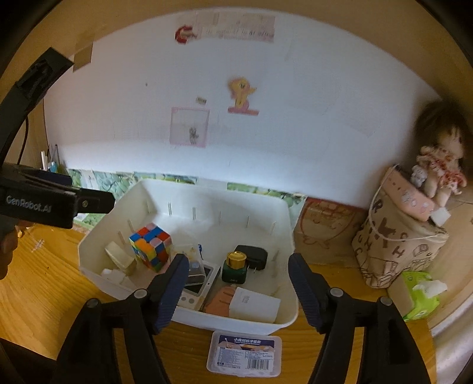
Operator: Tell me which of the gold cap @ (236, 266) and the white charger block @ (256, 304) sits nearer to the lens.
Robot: the white charger block
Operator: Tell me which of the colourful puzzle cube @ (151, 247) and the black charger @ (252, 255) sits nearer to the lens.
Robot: the colourful puzzle cube
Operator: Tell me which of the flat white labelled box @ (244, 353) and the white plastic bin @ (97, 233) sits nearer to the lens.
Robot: the flat white labelled box
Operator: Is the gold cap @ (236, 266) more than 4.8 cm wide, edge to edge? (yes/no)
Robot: no
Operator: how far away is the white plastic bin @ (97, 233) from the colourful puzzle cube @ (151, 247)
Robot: around 10.1 cm
